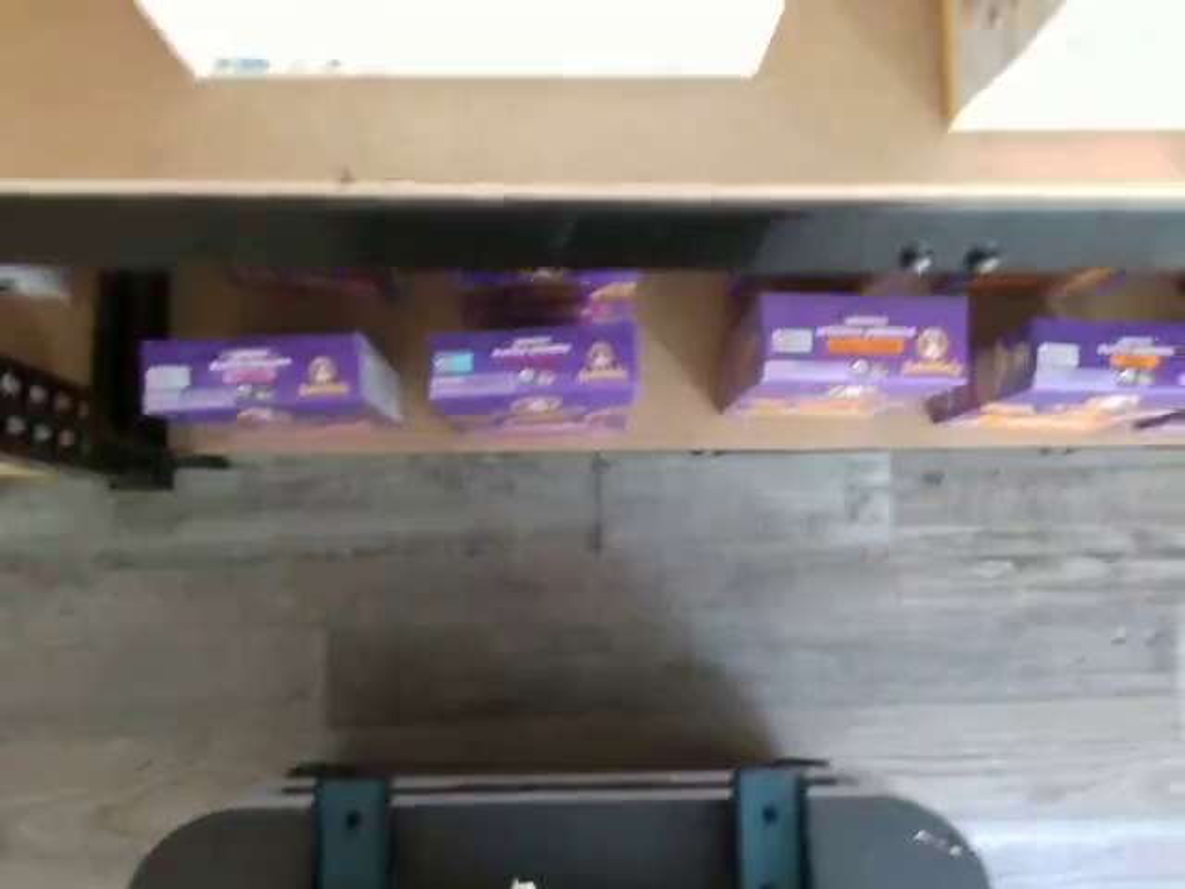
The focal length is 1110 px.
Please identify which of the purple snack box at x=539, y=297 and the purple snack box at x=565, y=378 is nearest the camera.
purple snack box at x=565, y=378
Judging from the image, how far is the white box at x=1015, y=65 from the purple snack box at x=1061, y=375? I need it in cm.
54.3
